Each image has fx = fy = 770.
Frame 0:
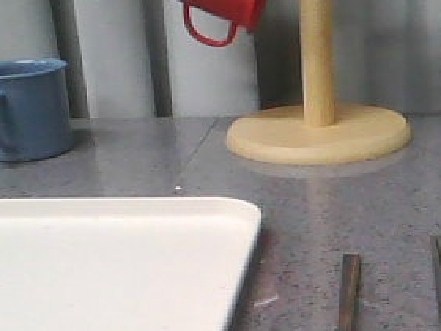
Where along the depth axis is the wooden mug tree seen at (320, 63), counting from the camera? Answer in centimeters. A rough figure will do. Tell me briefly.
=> The depth is 61 cm.
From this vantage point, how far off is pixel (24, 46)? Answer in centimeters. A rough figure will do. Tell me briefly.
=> 71 cm or so.
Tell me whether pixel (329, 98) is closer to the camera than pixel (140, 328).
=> No.
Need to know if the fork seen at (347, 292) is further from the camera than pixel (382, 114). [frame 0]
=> No.
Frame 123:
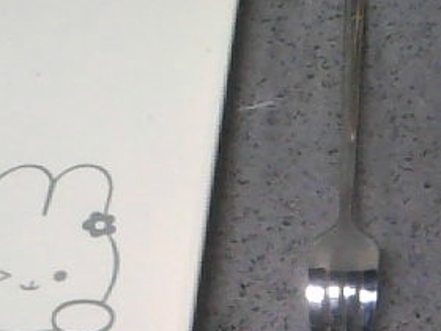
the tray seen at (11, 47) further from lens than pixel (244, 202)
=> Yes.
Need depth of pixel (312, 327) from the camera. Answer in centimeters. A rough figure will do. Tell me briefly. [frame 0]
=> Maybe 34 cm.
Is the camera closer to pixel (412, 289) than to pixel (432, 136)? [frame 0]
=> Yes.
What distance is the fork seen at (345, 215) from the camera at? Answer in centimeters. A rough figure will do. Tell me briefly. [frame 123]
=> 27 cm or so.
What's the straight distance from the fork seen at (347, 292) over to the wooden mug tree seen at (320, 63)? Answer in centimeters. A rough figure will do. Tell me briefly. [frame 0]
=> Somewhere around 28 cm.
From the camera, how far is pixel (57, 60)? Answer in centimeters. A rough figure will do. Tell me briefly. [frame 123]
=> I'd estimate 34 cm.
